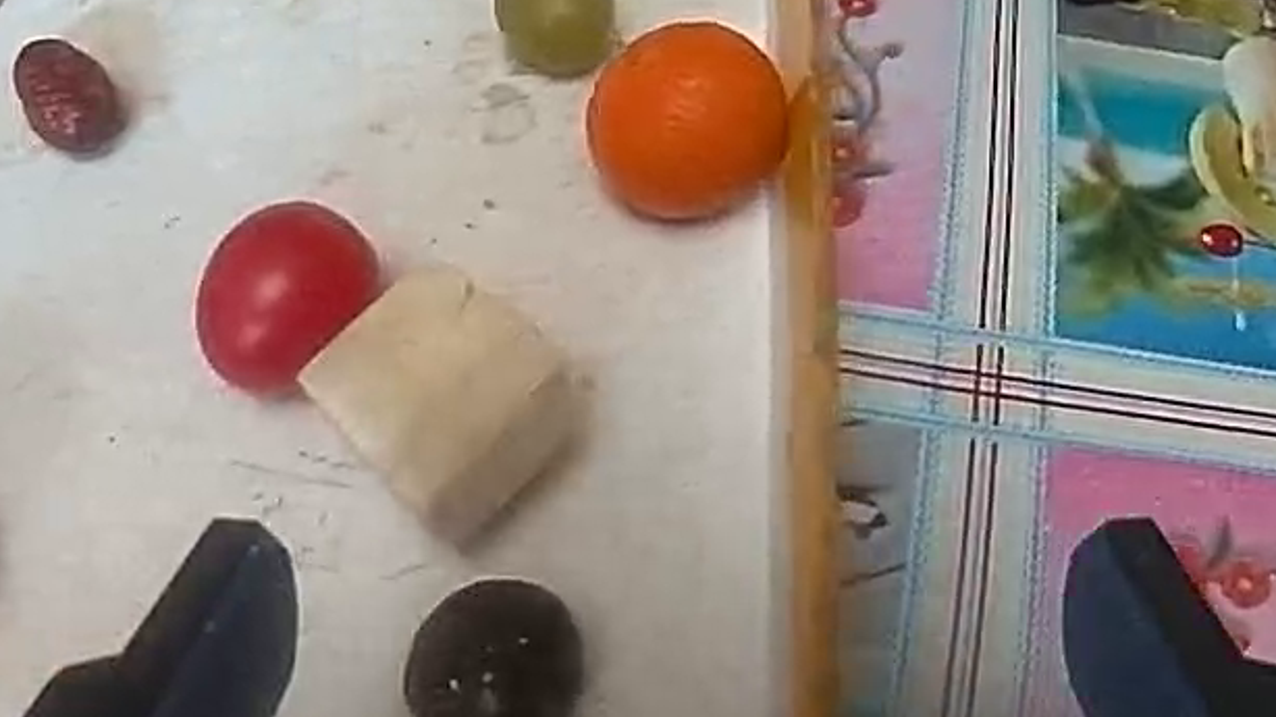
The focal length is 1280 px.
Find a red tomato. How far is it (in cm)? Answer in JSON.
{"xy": [285, 298], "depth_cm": 19.2}
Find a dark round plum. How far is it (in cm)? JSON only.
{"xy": [493, 672], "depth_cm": 15.8}
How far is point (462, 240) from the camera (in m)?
0.230
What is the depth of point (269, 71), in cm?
25.7
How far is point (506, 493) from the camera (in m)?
0.184
